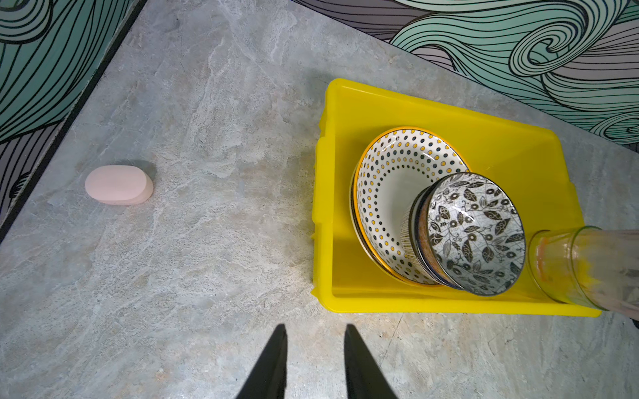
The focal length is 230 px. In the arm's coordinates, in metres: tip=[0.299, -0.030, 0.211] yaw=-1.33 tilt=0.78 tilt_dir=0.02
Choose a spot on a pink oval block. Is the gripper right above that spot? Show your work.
Pink oval block: pixel (117, 185)
Spot straight below the gripper: (278, 296)
Gap right in the image ≈ -0.186 m
Gap up in the image ≈ 0.116 m
Image right, in the arm's axes = (cos(yaw), sin(yaw)) = (cos(-1.33), sin(-1.33)) = (0.238, -0.971)
Image up, in the arm's axes = (-sin(yaw), cos(yaw)) = (0.971, 0.238)
Move = gap right × image right + gap up × image up = -0.186 × (0.238, -0.971) + 0.116 × (0.971, 0.238) = (0.068, 0.208) m
Goal = tip + move = (0.299, -0.030) + (0.068, 0.208) = (0.367, 0.178) m
Distance to move = √(0.068² + 0.208²) = 0.219 m
Lined up (within 0.02 m)? 0.219 ≥ 0.02, so no
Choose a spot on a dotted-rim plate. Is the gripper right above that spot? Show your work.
Dotted-rim plate: pixel (387, 193)
Spot straight below the gripper: (278, 296)
Gap right in the image ≈ 0.144 m
Gap up in the image ≈ 0.126 m
Image right, in the arm's axes = (cos(yaw), sin(yaw)) = (cos(-1.33), sin(-1.33)) = (0.238, -0.971)
Image up, in the arm's axes = (-sin(yaw), cos(yaw)) = (0.971, 0.238)
Move = gap right × image right + gap up × image up = 0.144 × (0.238, -0.971) + 0.126 × (0.971, 0.238) = (0.157, -0.110) m
Goal = tip + move = (0.299, -0.030) + (0.157, -0.110) = (0.456, -0.140) m
Distance to move = √(0.157² + (-0.110)²) = 0.192 m
Lined up (within 0.02 m)? 0.192 ≥ 0.02, so no
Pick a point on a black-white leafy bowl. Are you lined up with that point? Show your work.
Black-white leafy bowl: pixel (473, 234)
Spot straight below the gripper: (278, 296)
Gap right in the image ≈ 0.224 m
Gap up in the image ≈ 0.065 m
Image right, in the arm's axes = (cos(yaw), sin(yaw)) = (cos(-1.33), sin(-1.33)) = (0.238, -0.971)
Image up, in the arm's axes = (-sin(yaw), cos(yaw)) = (0.971, 0.238)
Move = gap right × image right + gap up × image up = 0.224 × (0.238, -0.971) + 0.065 × (0.971, 0.238) = (0.116, -0.202) m
Goal = tip + move = (0.299, -0.030) + (0.116, -0.202) = (0.415, -0.232) m
Distance to move = √(0.116² + (-0.202)²) = 0.233 m
Lined up (within 0.02 m)? 0.233 ≥ 0.02, so no
